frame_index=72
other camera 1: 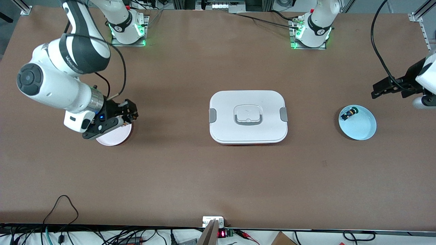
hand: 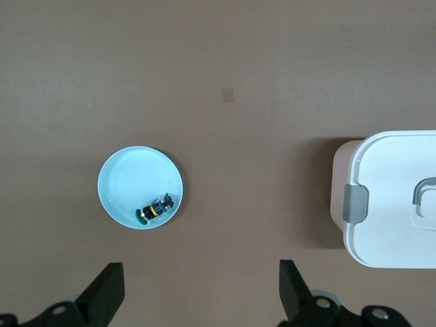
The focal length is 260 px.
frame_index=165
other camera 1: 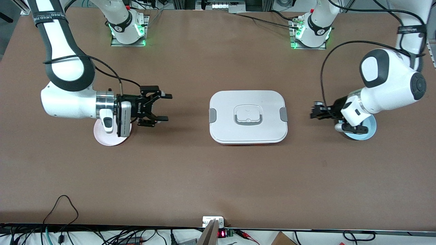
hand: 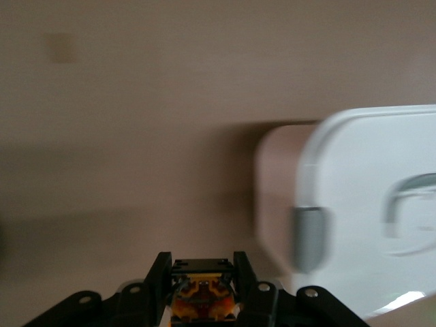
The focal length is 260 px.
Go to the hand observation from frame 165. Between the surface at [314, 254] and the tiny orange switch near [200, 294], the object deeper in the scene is the surface at [314, 254].
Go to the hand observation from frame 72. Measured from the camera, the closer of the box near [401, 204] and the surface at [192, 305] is the box near [401, 204].
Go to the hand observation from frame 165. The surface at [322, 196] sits 23.8 cm from the camera.
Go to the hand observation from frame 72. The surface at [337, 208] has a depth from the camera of 51.4 cm.
